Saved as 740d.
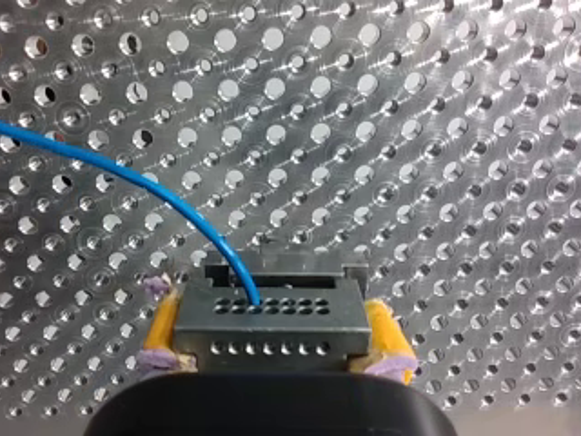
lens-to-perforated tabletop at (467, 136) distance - 24.8 cm
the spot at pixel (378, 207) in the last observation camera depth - 25.9 cm
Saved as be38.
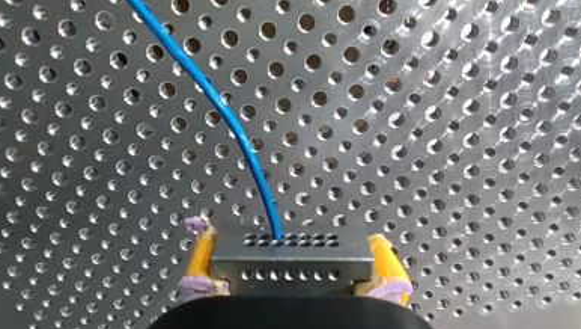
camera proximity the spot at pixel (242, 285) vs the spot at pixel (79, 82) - The spot at pixel (242, 285)
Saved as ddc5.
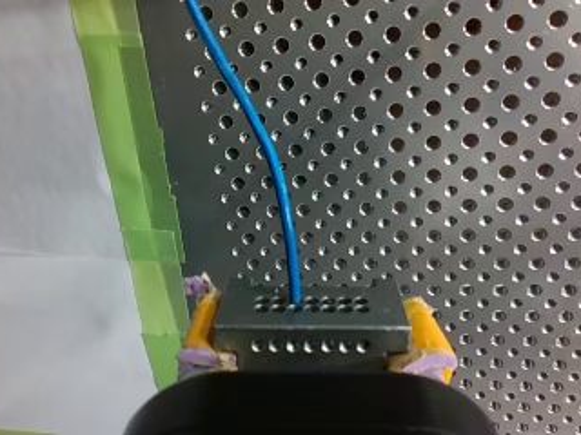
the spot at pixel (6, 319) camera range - 45.4 cm
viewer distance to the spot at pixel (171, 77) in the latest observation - 32.2 cm
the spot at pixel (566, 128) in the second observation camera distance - 25.6 cm
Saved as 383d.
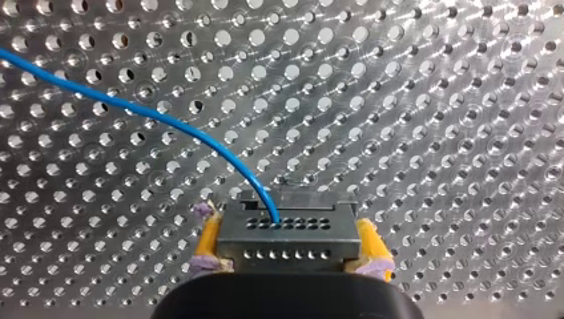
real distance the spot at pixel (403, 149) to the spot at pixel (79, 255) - 24.1 cm
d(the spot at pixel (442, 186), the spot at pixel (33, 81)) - 26.7 cm
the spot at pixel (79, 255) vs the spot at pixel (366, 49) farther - The spot at pixel (79, 255)
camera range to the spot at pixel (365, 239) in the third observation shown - 34.8 cm
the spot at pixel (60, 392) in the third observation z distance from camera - 47.9 cm
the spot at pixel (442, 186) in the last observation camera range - 26.7 cm
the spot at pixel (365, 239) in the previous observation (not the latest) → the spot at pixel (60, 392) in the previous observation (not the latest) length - 31.2 cm
